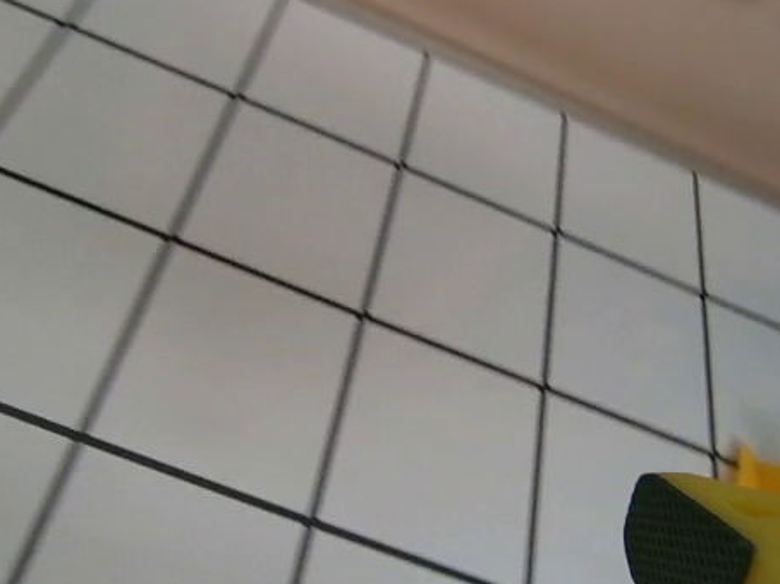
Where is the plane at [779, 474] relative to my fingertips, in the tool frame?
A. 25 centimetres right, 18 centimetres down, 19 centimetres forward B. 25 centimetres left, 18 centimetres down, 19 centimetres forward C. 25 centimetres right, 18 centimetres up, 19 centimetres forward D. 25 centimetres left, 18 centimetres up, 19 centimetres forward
A. 25 centimetres right, 18 centimetres down, 19 centimetres forward
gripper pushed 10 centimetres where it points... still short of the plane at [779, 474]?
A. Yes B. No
A. Yes
